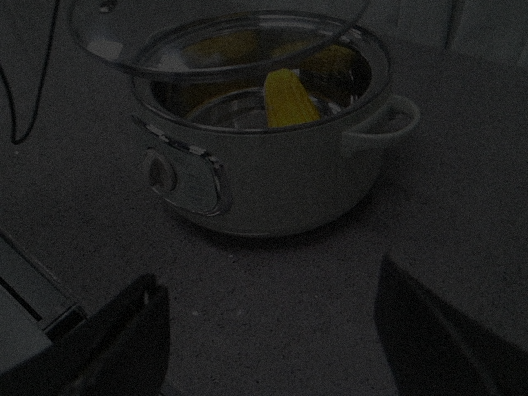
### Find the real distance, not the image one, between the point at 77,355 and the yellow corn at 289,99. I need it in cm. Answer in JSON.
{"estimate_cm": 35.0}

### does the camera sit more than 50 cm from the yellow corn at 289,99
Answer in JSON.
{"estimate": false}

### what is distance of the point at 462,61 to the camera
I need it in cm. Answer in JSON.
{"estimate_cm": 63.7}

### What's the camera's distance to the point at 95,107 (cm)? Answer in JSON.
{"estimate_cm": 58.5}

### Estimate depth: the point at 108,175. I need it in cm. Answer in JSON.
{"estimate_cm": 47.2}

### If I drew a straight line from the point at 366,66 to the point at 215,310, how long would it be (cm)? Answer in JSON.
{"estimate_cm": 25.9}

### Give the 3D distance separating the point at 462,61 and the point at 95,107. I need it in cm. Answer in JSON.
{"estimate_cm": 55.9}

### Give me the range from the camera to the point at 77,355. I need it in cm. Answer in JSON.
{"estimate_cm": 7.4}

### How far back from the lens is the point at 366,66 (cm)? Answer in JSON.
{"estimate_cm": 38.3}

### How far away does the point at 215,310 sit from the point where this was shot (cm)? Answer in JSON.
{"estimate_cm": 33.8}

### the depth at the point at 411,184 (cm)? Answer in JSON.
{"estimate_cm": 44.0}

